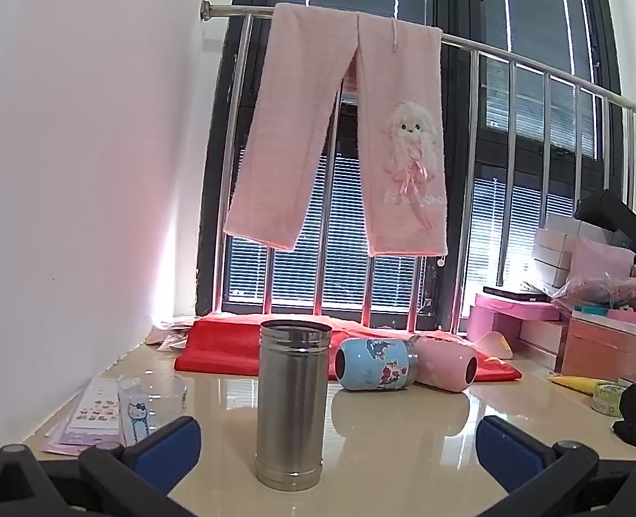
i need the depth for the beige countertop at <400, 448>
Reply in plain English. The z-distance from the camera to the beige countertop at <400, 448> is 459 mm.
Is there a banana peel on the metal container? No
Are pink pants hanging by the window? Yes, pink pants are hanging in front of the window.
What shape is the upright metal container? Cylindrical
